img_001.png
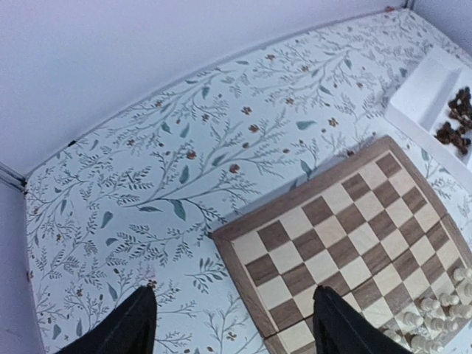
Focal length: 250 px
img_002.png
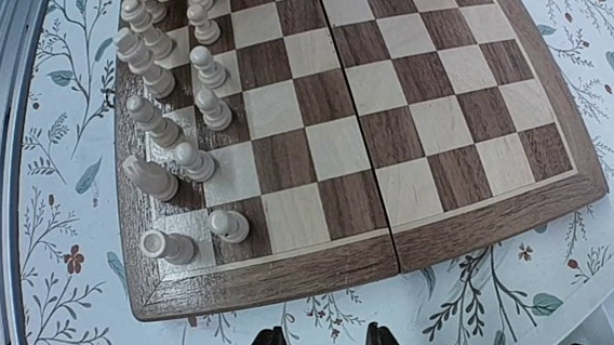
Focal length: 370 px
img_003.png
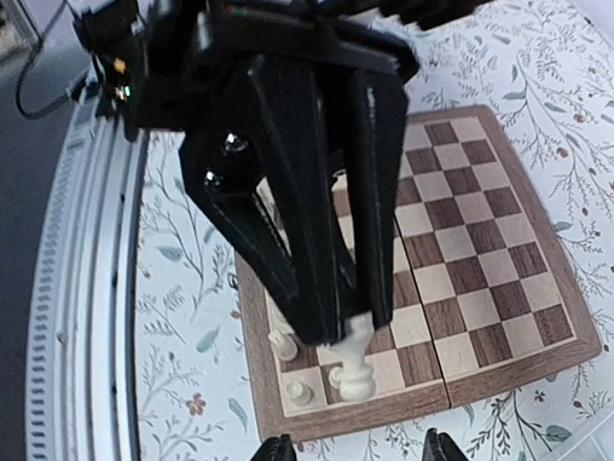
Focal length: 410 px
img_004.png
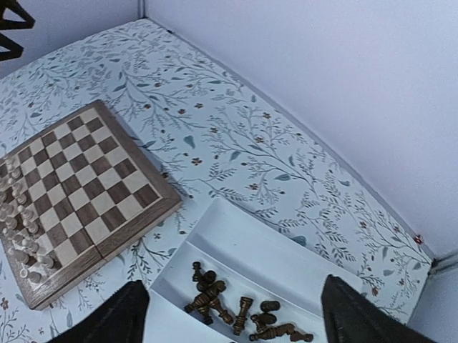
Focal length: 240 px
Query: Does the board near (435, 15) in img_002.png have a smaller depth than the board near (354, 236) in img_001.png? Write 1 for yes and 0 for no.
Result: 1
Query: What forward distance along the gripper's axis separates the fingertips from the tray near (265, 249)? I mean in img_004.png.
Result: 20.3 centimeters.
